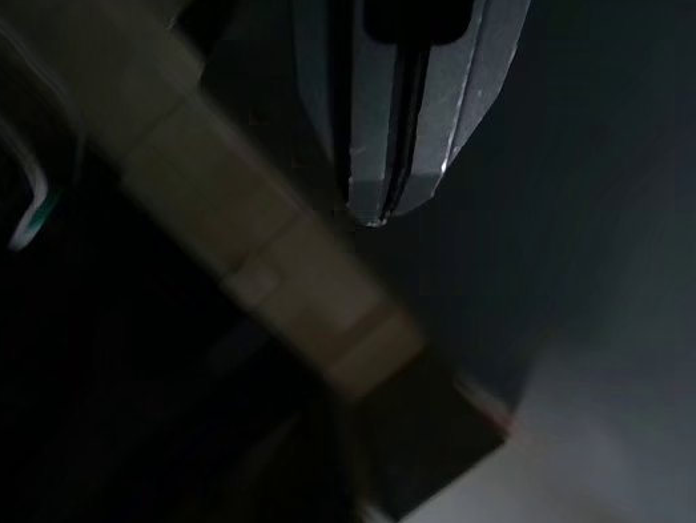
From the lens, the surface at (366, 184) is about 9 centimeters away.
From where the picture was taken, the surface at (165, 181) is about 96 centimeters away.
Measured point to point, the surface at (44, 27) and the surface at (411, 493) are 102 centimeters apart.
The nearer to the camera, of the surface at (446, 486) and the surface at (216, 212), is the surface at (446, 486).
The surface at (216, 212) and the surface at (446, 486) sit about 65 centimeters from each other.
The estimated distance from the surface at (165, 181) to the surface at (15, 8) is 35 centimeters.
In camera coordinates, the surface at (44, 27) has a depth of 86 centimeters.
